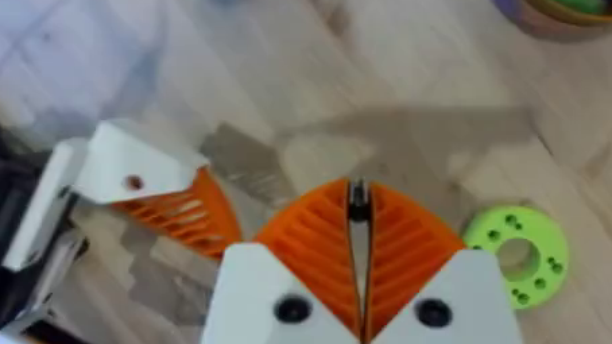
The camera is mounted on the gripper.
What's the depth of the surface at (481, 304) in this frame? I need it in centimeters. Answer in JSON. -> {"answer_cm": 13.4}
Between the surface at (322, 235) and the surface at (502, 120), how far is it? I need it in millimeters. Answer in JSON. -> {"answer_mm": 305}
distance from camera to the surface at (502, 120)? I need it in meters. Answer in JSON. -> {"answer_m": 0.416}
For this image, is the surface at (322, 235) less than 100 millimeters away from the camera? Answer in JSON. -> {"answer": false}
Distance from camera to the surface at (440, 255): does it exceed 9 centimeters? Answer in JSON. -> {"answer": true}
